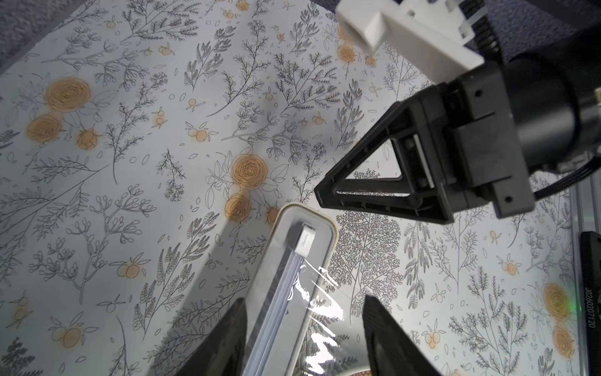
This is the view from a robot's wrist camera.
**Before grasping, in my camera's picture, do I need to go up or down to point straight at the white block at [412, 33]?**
up

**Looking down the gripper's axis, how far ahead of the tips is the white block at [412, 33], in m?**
0.076 metres

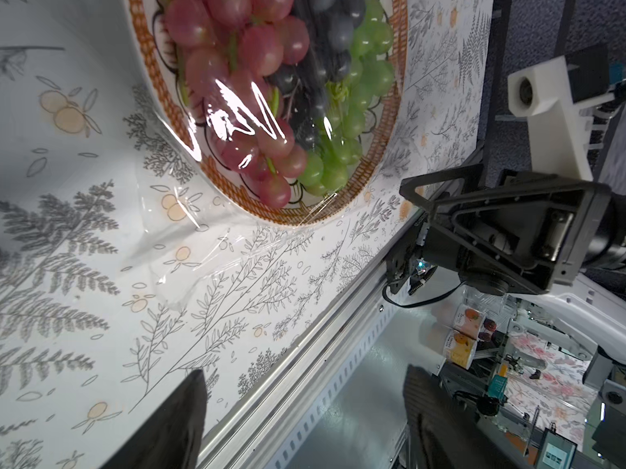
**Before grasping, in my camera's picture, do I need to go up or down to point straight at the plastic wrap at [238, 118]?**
up

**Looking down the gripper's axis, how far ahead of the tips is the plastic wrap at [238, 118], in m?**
0.069 metres

